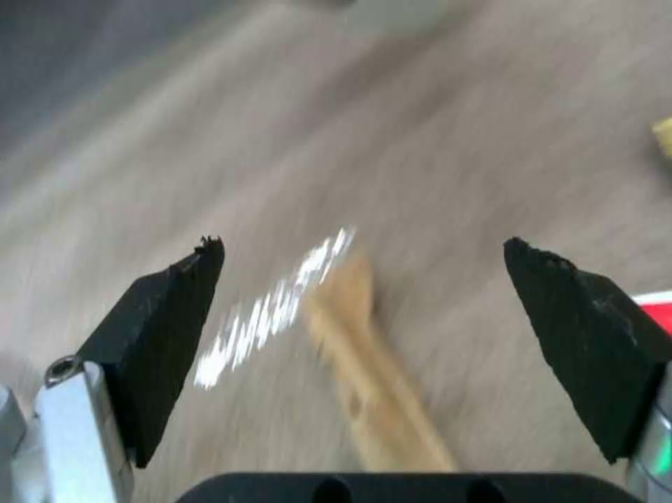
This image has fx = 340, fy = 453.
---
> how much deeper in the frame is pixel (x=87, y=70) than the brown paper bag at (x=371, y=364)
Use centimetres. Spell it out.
thirty-nine centimetres
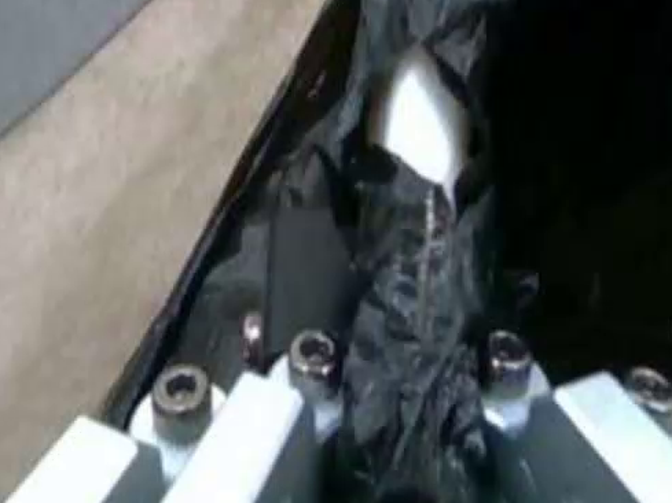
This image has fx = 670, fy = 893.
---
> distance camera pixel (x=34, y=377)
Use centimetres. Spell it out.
forty-nine centimetres
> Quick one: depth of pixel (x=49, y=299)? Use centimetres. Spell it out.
fifty-two centimetres
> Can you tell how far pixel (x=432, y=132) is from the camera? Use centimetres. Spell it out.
eleven centimetres
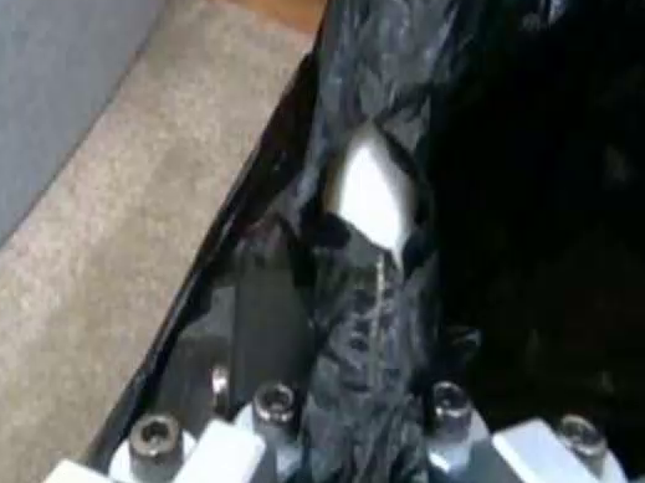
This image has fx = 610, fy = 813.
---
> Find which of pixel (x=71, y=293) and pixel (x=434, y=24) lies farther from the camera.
pixel (x=71, y=293)
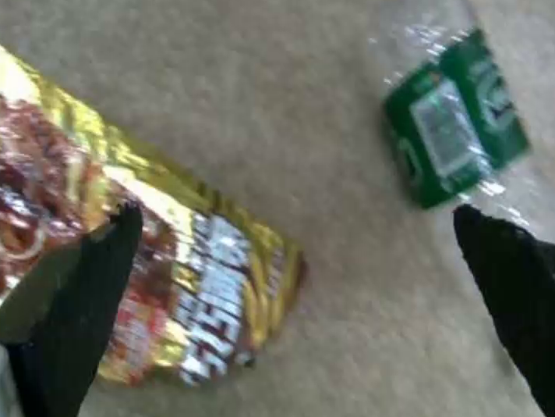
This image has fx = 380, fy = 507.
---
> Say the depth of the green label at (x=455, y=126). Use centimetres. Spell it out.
twenty centimetres
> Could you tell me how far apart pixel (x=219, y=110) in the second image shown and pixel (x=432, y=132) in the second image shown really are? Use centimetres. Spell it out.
fifty-four centimetres
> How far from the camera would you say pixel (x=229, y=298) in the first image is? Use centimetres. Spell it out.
forty-one centimetres
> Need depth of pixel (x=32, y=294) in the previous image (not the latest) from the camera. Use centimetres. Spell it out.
fifty-one centimetres
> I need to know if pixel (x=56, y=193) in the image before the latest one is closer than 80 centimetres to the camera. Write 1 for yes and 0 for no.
1
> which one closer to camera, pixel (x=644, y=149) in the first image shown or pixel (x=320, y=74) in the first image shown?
pixel (x=644, y=149) in the first image shown
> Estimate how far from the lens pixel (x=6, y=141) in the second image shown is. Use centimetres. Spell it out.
fifty-eight centimetres
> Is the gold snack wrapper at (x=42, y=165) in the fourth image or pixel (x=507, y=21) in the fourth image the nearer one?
the gold snack wrapper at (x=42, y=165) in the fourth image
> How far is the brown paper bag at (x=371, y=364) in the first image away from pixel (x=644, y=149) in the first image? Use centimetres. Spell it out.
thirty-one centimetres
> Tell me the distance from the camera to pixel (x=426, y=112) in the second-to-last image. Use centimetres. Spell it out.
thirteen centimetres
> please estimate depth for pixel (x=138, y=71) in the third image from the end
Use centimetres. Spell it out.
sixty-four centimetres
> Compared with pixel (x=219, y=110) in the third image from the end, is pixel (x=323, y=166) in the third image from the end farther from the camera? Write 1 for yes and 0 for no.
0
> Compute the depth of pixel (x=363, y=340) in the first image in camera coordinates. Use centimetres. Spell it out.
thirty-two centimetres
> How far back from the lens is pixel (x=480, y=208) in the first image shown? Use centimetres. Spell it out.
thirty-five centimetres
